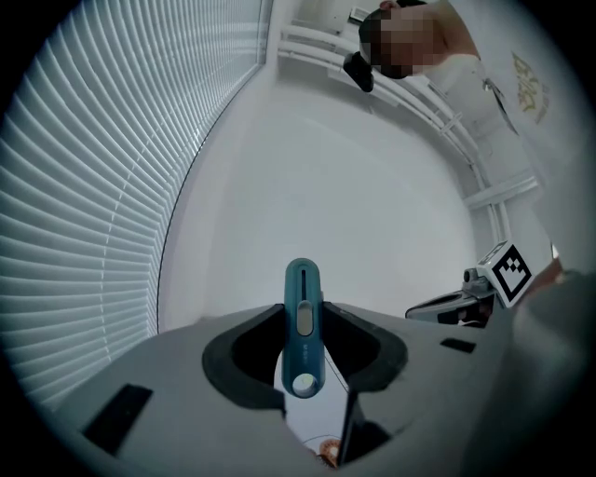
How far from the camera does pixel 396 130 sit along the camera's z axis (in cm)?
114.9

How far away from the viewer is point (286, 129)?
0.832 meters

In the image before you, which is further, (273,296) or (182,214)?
(273,296)

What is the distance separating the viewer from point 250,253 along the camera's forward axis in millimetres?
619

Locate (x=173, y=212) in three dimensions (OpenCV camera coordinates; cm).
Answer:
(-36.3, -7.2, 32.4)

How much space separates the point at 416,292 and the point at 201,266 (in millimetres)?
1248

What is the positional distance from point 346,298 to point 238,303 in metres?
0.516

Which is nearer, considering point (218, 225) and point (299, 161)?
point (218, 225)

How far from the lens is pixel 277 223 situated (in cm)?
67.5

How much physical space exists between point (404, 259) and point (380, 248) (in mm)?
221

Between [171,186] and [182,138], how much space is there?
151 mm

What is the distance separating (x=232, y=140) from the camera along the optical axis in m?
0.603

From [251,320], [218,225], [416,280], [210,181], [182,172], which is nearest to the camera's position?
[251,320]

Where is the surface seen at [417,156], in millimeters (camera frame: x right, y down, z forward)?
(1279, -885, 1124)

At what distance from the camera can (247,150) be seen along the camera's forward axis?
73.7cm

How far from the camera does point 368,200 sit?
0.817 m

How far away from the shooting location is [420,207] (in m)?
0.930
